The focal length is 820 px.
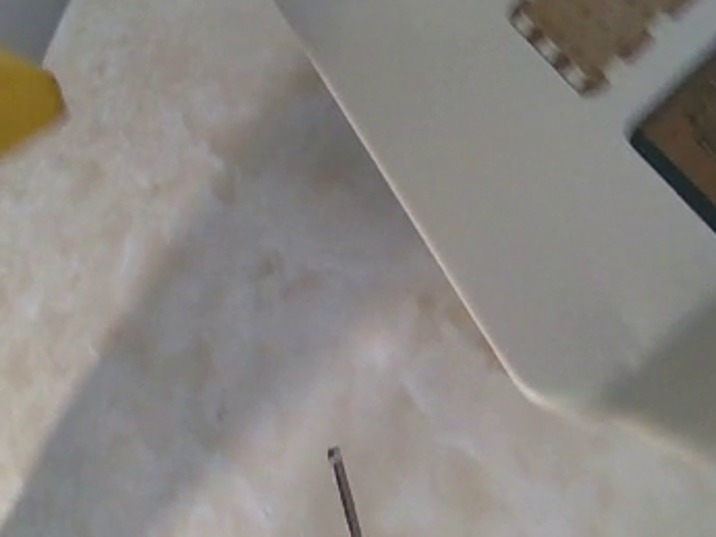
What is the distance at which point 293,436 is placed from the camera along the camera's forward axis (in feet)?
1.043

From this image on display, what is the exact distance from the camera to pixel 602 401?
0.150m

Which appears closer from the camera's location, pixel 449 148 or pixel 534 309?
pixel 534 309

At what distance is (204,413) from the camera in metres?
0.360

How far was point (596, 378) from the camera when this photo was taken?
5.89 inches

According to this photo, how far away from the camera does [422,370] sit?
0.287m

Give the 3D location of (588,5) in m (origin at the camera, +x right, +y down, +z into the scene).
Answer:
(0.050, -0.057, 0.181)

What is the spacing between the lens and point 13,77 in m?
0.257

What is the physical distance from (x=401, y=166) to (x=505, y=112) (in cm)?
3.0

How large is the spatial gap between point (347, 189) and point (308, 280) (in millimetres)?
42

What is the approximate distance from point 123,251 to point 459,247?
0.314 metres

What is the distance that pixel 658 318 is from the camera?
0.146 meters

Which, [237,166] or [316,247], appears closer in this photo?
[316,247]

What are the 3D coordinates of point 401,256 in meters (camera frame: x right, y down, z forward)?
(0.017, -0.004, 0.313)

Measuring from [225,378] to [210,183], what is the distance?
0.366 ft

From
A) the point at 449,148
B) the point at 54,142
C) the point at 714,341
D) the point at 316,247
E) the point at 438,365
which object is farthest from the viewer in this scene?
the point at 54,142

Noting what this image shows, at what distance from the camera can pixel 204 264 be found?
0.400 meters
